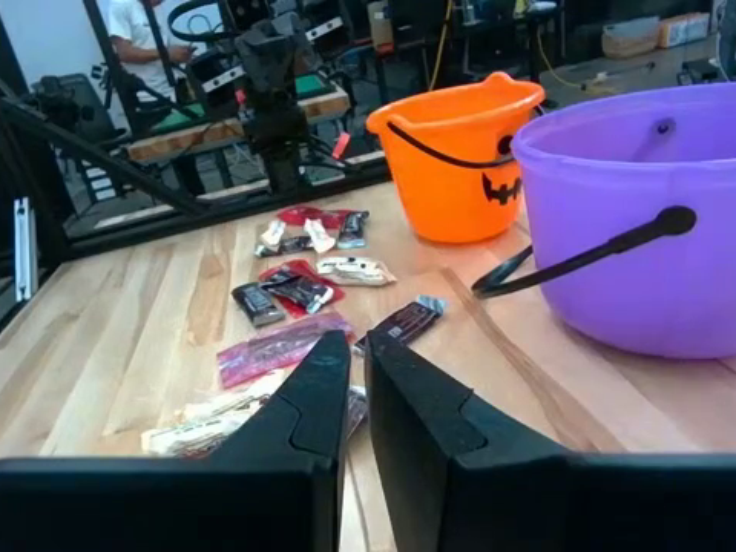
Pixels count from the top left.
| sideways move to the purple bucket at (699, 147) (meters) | right by 0.260 |
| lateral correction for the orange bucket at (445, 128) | right |
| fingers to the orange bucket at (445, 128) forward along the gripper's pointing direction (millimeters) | 346 |
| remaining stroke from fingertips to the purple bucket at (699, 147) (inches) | 10.4 |
